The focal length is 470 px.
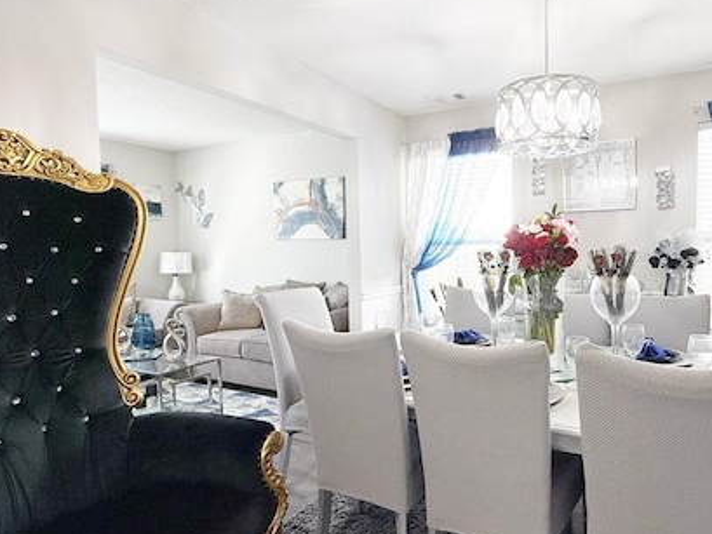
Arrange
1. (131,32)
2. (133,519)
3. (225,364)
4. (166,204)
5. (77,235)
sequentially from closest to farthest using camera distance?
1. (133,519)
2. (77,235)
3. (131,32)
4. (225,364)
5. (166,204)

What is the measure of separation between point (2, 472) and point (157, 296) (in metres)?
4.93

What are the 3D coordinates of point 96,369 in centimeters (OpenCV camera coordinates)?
(-88, 36, 184)

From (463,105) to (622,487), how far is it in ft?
12.3

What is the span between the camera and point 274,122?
4.87 metres

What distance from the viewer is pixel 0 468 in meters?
1.57

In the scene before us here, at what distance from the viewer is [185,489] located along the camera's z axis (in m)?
1.68

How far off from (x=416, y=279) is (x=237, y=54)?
247 cm

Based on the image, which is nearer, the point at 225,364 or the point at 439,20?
the point at 439,20

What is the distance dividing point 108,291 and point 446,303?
1781 millimetres

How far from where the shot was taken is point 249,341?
172 inches

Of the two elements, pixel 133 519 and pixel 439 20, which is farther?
pixel 439 20

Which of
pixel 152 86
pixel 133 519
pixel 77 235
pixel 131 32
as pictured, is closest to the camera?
pixel 133 519

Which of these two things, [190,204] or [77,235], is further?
[190,204]

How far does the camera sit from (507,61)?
317 cm

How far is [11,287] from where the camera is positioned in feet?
5.55

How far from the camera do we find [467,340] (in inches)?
83.7

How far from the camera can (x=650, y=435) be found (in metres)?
1.05

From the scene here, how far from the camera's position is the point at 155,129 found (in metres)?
5.25

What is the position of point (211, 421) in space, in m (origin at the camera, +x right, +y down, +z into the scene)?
(-0.48, 0.54, 1.76)

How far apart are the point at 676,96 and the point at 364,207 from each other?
2.63 m

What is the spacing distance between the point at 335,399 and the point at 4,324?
1.04 metres

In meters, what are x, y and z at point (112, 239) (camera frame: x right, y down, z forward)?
(-0.87, -0.10, 1.93)
